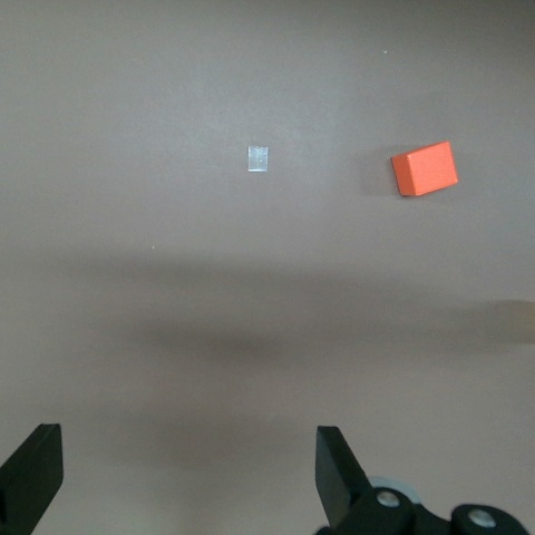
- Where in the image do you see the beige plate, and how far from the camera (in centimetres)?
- no beige plate visible
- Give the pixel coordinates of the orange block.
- x=424, y=168
